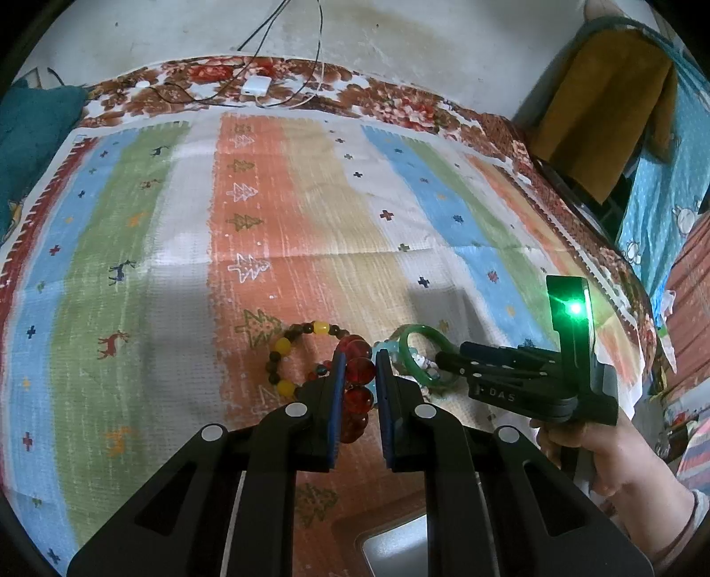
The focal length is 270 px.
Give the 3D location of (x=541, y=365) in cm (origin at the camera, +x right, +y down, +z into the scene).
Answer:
(16.3, 6.5, 20.0)

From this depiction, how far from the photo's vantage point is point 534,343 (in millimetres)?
332

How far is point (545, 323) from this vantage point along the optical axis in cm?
36.8

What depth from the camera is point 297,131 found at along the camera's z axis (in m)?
0.459

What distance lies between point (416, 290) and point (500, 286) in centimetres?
16.3

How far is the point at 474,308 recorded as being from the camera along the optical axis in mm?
322

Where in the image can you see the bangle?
(407, 355)

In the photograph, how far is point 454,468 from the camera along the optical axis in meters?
0.051

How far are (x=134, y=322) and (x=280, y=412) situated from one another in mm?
208

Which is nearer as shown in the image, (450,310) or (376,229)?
(450,310)

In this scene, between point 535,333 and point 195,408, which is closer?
point 195,408

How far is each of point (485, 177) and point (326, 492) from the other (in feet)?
2.565

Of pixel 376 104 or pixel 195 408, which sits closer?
pixel 195 408

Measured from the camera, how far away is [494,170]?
2.486ft

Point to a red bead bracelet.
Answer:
[357,382]

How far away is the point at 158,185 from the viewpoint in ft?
0.907

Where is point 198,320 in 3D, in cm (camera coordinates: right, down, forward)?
(-14.1, 2.4, 20.8)

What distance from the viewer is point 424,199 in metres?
0.442

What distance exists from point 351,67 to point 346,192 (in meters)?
0.706
